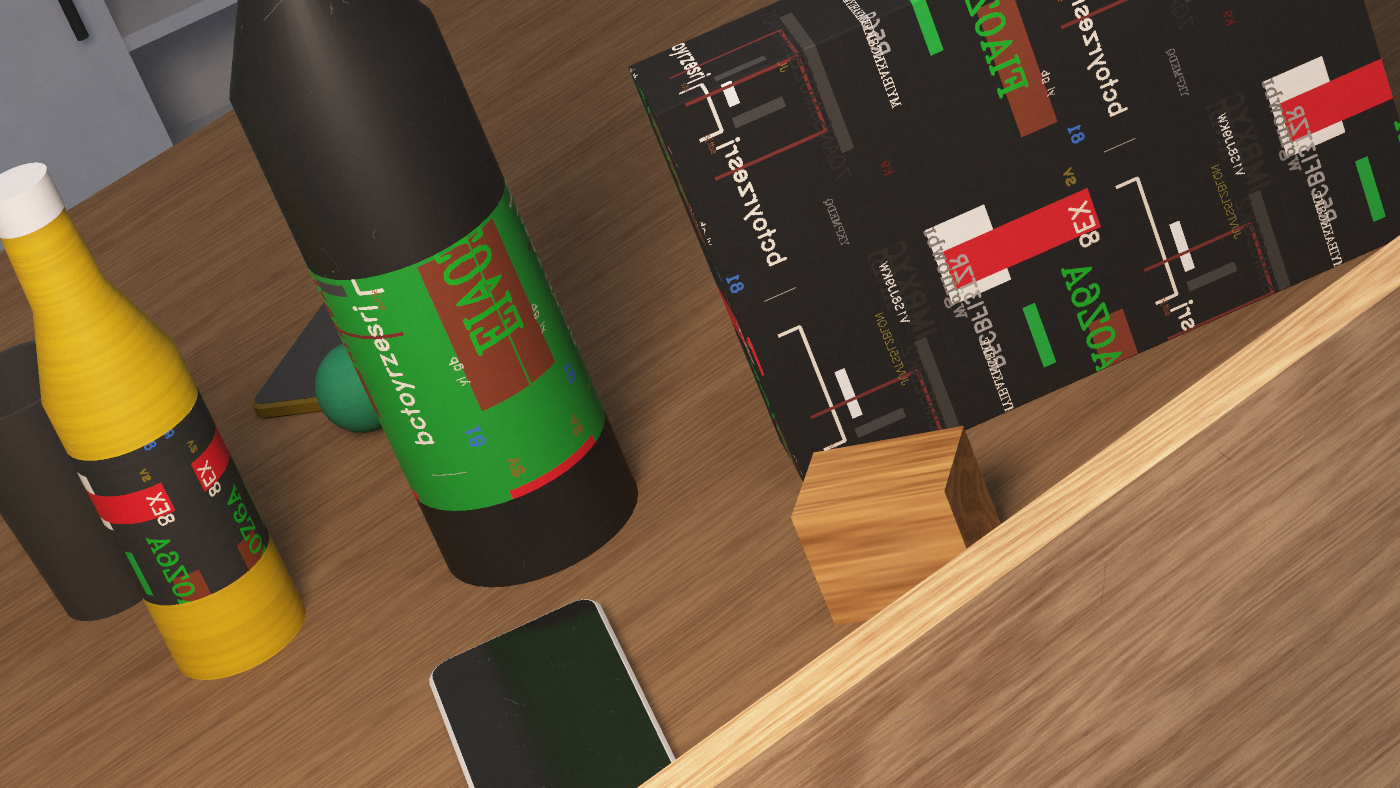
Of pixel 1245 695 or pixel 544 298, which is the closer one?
pixel 1245 695

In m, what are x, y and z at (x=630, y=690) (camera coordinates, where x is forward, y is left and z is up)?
(1.452, 0.027, -0.115)

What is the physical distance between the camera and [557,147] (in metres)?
1.926

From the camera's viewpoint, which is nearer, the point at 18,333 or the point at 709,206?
the point at 709,206

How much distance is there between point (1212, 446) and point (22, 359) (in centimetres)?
78.2

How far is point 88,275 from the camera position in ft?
4.979

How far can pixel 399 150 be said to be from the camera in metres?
1.471

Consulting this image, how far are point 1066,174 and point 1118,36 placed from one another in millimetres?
60

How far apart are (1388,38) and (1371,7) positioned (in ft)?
0.119

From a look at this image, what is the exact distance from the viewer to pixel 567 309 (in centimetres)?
176.6

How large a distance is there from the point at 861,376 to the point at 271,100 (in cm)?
26.3

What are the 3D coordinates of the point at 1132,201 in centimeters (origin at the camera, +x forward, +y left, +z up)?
(151.7, -17.5, 7.8)

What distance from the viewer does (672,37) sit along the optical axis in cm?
199.3

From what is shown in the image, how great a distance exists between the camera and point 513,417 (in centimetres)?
153.0

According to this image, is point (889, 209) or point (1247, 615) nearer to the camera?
point (1247, 615)

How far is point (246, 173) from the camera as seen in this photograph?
6.697ft

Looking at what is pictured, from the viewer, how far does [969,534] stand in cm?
142.7
